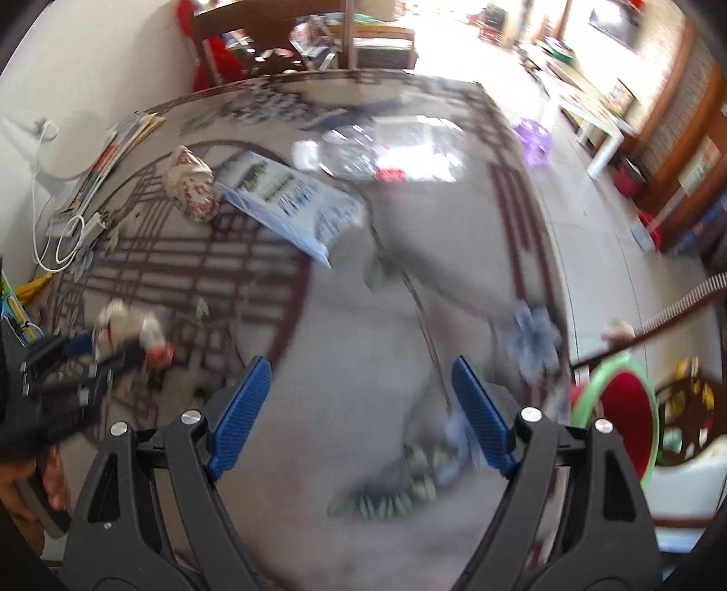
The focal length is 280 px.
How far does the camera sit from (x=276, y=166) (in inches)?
9.38

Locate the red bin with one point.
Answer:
[625, 409]

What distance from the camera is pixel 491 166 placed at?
28.9 cm

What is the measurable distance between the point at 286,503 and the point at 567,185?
192.2 cm

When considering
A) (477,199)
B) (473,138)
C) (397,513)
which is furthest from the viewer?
(473,138)

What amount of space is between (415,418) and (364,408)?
0.124 feet

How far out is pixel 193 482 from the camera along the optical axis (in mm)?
45

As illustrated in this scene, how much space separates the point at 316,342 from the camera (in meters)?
0.208

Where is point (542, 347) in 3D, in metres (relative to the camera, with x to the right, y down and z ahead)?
(0.153, 0.052, 0.197)

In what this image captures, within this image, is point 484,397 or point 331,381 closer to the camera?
point 484,397

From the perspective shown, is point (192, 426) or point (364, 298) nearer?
point (192, 426)

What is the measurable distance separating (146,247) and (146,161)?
0.727 feet

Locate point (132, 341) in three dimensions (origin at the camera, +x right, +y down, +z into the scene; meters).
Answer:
(-0.160, 0.039, 0.144)

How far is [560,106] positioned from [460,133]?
66.40 inches

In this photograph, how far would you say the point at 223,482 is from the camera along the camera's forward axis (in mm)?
158

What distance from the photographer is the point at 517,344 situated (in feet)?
0.657

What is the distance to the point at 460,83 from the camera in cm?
39.3

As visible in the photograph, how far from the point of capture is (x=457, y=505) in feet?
0.488
